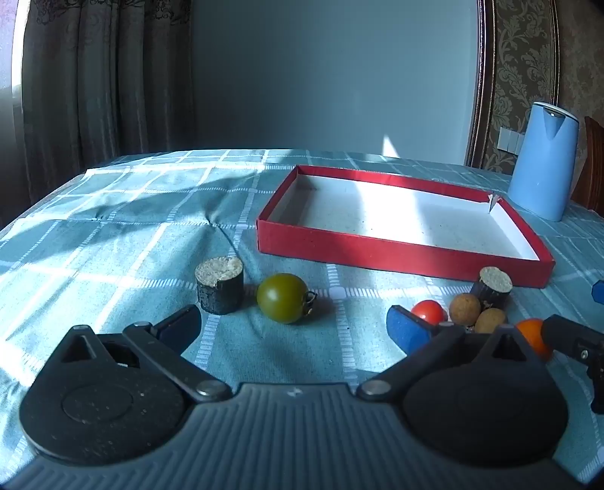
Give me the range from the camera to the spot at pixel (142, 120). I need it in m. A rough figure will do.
0.85 m.

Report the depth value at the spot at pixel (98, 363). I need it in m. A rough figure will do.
Looks like 0.06 m.

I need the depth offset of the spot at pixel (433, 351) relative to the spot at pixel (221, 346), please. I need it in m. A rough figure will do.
I'd say -0.09 m.

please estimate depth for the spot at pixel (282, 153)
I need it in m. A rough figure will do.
Approximately 0.59 m.

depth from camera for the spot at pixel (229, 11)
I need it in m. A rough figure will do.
Looks like 0.91 m.

